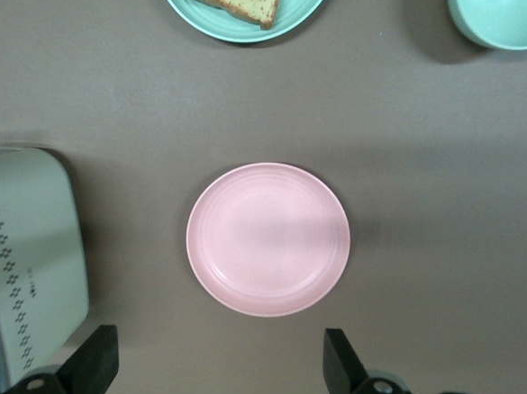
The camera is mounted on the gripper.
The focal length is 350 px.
In image terms, the vertical direction the blue plate near 213,22 must move to reach the pink plate near 269,236 is down.
Best lateral move for the gripper to clear the pink plate near 269,236: left.
To come in line with the gripper, the blue plate near 213,22 has to travel across the image to the right.
